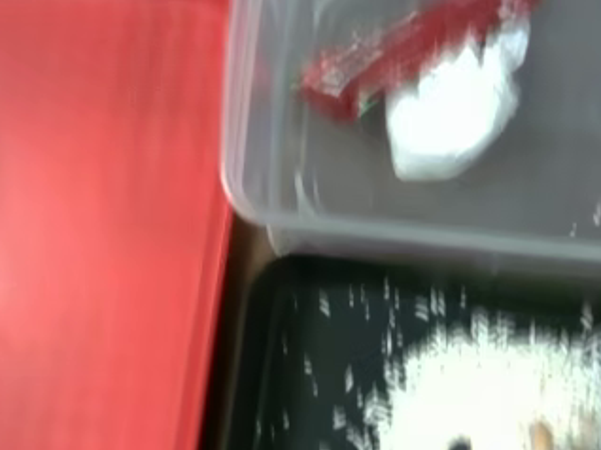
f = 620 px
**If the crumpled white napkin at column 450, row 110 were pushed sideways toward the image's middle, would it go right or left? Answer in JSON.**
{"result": "left"}

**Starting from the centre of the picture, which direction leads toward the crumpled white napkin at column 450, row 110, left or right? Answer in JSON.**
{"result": "right"}

